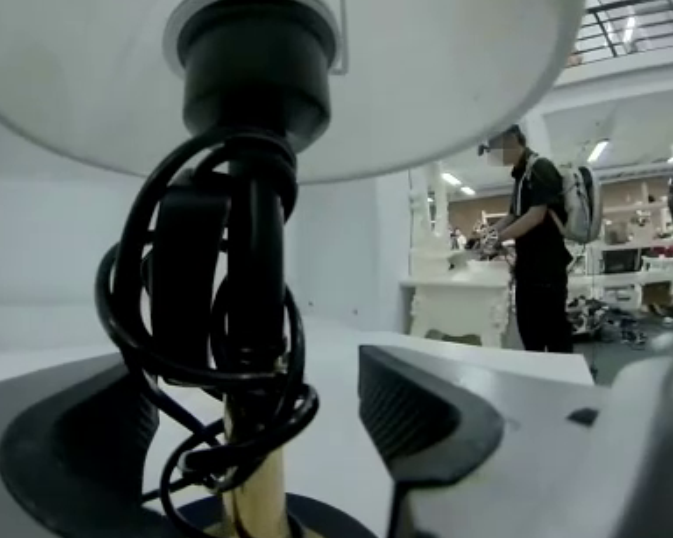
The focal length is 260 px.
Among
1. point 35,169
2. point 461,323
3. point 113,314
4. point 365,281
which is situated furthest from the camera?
point 461,323

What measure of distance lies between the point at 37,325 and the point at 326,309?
58.5 centimetres

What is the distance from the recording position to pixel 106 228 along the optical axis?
33.1 cm

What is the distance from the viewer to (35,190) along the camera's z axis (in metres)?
0.228

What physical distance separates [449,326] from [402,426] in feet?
4.084

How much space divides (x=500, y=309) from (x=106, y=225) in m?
1.340

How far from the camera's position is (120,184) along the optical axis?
340mm

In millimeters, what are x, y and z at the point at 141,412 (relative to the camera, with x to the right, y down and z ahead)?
(-78, 67, 90)

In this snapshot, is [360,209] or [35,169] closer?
[35,169]

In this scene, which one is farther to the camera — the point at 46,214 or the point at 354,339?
the point at 354,339

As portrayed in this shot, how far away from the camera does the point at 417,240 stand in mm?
1477

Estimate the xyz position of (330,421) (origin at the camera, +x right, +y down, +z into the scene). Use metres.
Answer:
(0.000, 0.157, 0.266)

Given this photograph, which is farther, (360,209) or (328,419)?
(360,209)

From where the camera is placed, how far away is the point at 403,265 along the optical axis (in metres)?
1.373

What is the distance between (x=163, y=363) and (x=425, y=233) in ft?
5.045

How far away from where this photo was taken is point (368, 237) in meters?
0.576

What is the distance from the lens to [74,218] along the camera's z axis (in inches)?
11.26

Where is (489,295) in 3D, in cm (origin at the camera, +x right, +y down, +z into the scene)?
(64.7, 12.3, 112.4)

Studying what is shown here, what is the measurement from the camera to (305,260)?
68.2 cm

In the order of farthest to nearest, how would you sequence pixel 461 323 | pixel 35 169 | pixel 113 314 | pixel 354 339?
pixel 461 323, pixel 354 339, pixel 35 169, pixel 113 314

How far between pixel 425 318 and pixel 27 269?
1.411 m

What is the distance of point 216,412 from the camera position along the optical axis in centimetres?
25.1

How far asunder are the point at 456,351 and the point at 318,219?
0.406 meters
